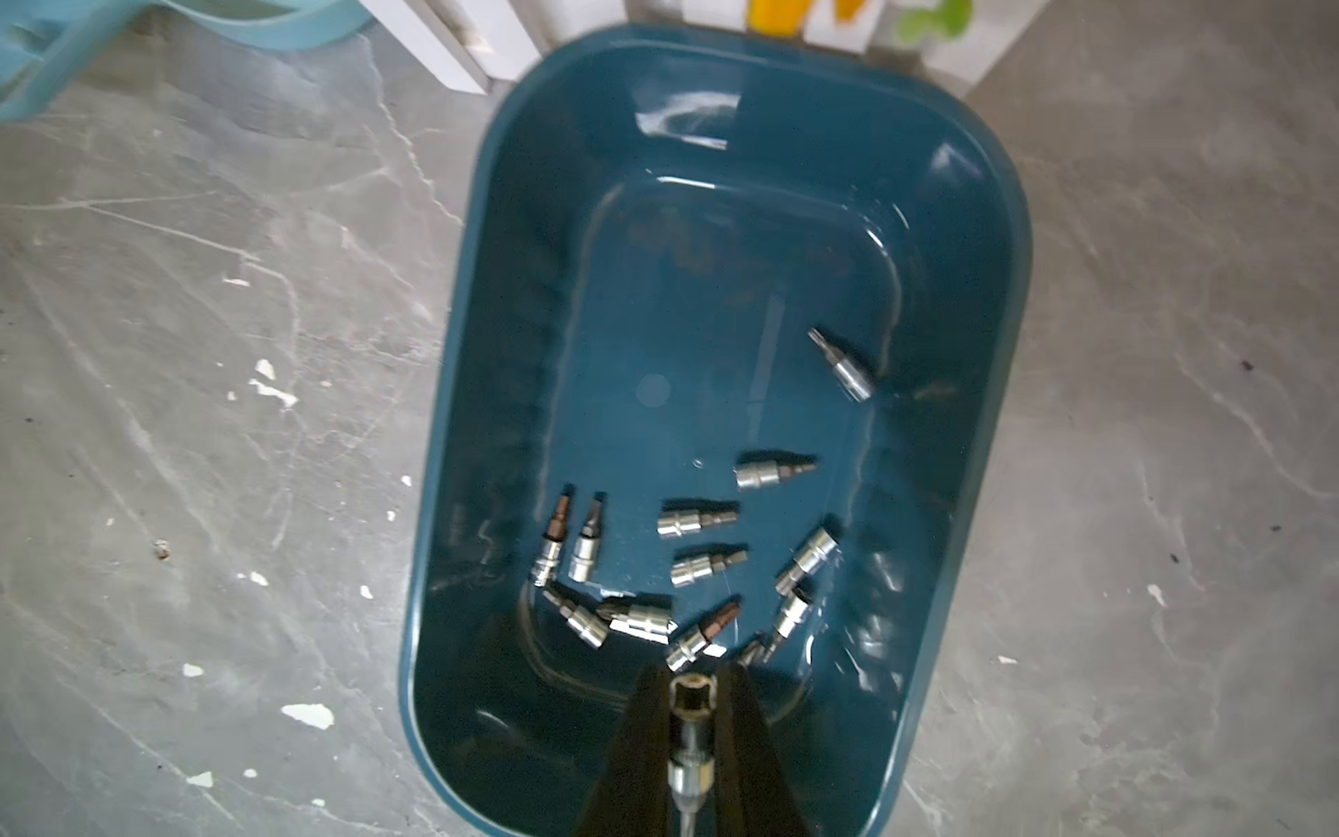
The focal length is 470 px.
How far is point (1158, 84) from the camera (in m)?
0.188
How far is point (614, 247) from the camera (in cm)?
20.3
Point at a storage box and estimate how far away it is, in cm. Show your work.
Location: (453, 363)
Edge pixels: (435, 405), (977, 493)
Apparent size = √((977 − 435)² + (493 − 405)²) = 549 px
Physical size ≈ 17.1 cm
Distance = focal length × physical size ÷ apparent size = 470 × 17.1 ÷ 549 = 14.6 cm
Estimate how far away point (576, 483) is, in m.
0.213
